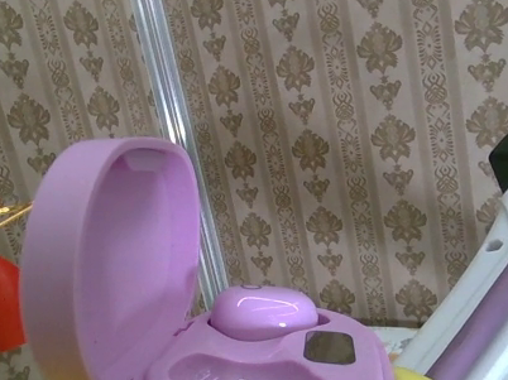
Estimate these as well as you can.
Prompt: The seated earbud at (248, 312) is not as close as the lid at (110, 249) to which side edge of the photo, right or left?
Response: left

Prompt: Turn the image a quarter turn counterclockwise. Which of the lid or the seated earbud at (248, 312) would then be further left?
Response: the lid

Prompt: If the arm is centered on the seated earbud at (248, 312) and needs to be centered on the lid, does it move right or left in the camera view?
Response: left

